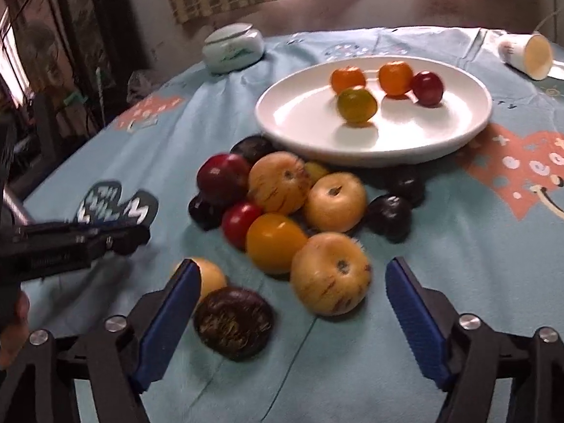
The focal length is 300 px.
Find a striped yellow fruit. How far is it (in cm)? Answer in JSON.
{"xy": [331, 280], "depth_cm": 14.6}
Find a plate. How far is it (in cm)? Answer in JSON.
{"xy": [298, 114], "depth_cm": 34.5}
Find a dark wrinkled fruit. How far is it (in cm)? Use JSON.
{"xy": [233, 323], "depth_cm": 14.3}
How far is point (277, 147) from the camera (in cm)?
29.3
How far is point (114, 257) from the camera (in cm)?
23.2
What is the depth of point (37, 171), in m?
1.541
